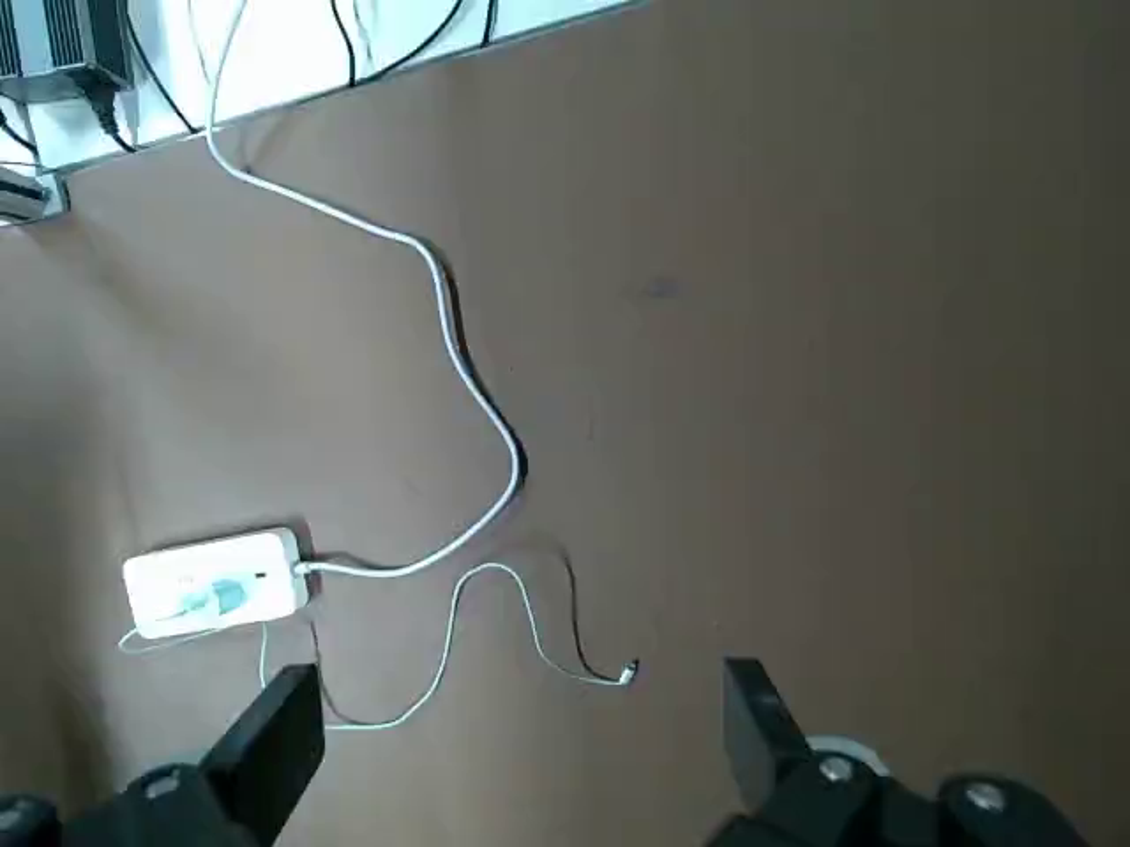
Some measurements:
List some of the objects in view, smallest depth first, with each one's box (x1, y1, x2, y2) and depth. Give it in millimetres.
black cable: [79, 79, 138, 154]; 680 mm
white power strip: [124, 528, 309, 639]; 686 mm

